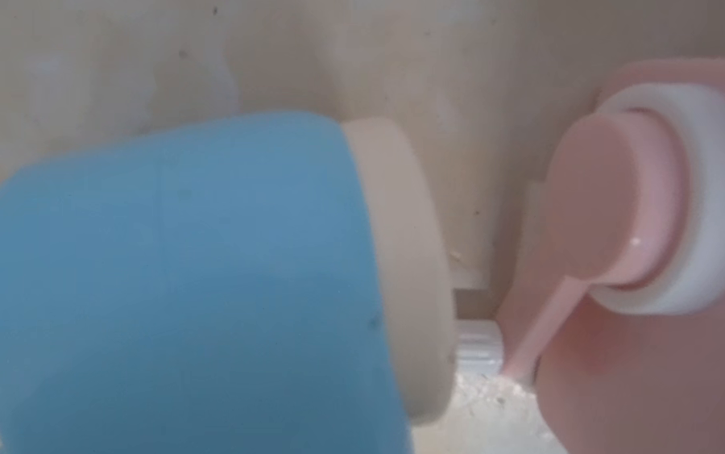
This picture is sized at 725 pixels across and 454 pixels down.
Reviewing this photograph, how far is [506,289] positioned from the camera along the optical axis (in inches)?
5.23

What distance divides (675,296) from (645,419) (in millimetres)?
23

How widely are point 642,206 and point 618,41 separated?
44mm

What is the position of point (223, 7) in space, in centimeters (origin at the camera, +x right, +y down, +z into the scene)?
(-2.7, -3.9, 10.1)

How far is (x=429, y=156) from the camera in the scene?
11.9cm

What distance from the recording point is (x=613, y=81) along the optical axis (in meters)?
0.119

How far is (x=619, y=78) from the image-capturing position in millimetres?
117

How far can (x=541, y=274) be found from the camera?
0.115 meters

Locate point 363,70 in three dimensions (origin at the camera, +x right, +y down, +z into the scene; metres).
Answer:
(-0.001, -0.029, 0.111)

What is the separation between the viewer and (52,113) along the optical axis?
0.099 m

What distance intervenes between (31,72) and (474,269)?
4.00 inches

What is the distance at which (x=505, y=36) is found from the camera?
11.5 cm

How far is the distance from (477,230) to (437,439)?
5.2cm

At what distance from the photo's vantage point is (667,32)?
0.398 feet

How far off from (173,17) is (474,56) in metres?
0.059

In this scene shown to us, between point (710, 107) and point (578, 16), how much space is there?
1.34 inches

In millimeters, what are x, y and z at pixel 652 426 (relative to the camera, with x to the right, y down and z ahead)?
(44, 30, 100)

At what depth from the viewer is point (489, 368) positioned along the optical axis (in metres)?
0.127
